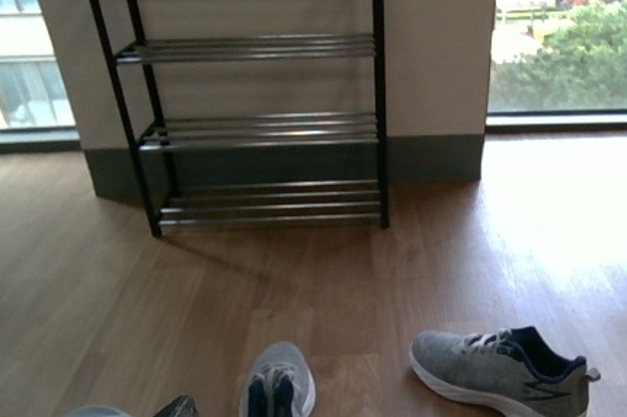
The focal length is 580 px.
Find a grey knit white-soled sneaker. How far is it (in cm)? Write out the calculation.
Location: (505, 371)
Edges: (426, 331), (587, 410)
Apparent span = √((587 − 426)² + (410 − 331)²) = 179 px
Real span ≈ 24.3 cm
Depth = focal length × real span / apparent span = 580 × 24.3 / 179 = 78.7 cm
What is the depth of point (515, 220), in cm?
128.6
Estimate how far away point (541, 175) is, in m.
1.511
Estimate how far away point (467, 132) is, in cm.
135.1
